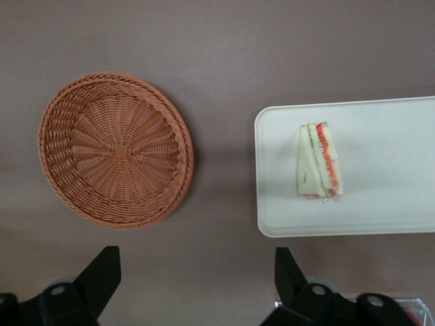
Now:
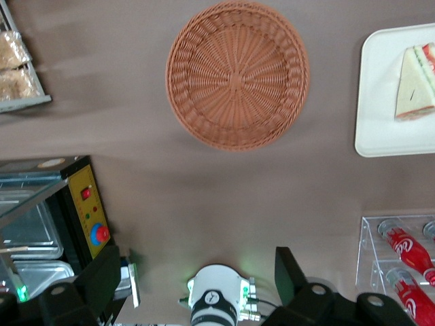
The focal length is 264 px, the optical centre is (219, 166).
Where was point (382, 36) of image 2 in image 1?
[274, 112]
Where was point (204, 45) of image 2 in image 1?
[87, 113]
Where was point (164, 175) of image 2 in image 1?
[53, 248]
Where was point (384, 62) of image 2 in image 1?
[280, 139]
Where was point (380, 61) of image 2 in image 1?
[276, 137]
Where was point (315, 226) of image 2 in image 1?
[224, 310]
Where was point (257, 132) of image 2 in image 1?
[147, 207]
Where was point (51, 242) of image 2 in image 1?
out of view
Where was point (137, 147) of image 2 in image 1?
[21, 216]
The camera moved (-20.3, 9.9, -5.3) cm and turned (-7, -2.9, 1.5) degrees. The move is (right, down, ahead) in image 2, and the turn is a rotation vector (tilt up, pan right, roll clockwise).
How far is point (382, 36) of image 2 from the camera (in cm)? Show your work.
Match in image 1: (274, 112)
Lens distortion: small
Corrected for the turn = (274, 112) rotated by (7, 2.9, -1.5) degrees = (288, 75)
Shift in x = 288 − 382 = -94 px
Pixels from centre = 288 − 219 = 69 px
Depth = (focal length × move right − pixels from centre × move ahead) ÷ shift = (264 × (-20.3) − 69 × (-5.3)) ÷ (-94) = (-5359.2 − (-365.7)) ÷ (-94) = -4993.5 ÷ (-94) = 53.1 cm
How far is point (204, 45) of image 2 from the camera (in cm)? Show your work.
Match in image 1: (87, 113)
Lens distortion: small
Corrected for the turn = (87, 113) rotated by (7, 2.9, -1.5) degrees = (98, 84)
Shift in x = 98 − 204 = -106 px
Pixels from centre = 98 − 219 = -121 px
Depth = (focal length × move right − pixels from centre × move ahead) ÷ shift = (264 × (-20.3) − (-121) × (-5.3)) ÷ (-106) = (-5359.2 − 641.3) ÷ (-106) = -6000.5 ÷ (-106) = 56.6 cm
